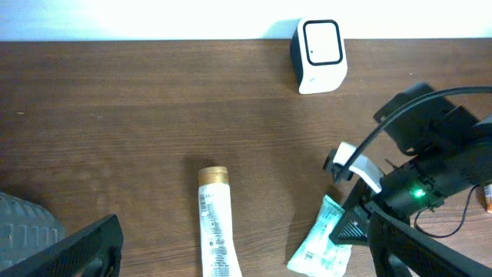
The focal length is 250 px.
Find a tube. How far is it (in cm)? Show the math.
Pixel: (219, 258)
Edges: (200, 224), (232, 220)
Size in pixels = √((232 - 200)² + (224 - 220)²) = 32 px
Physical size ≈ 4.8 cm
Depth = focal length · physical size / size in pixels = 250 · 4.8 / 32 = 37.5 cm
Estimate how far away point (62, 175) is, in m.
0.396
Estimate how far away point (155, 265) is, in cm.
37.0
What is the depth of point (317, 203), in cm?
43.5
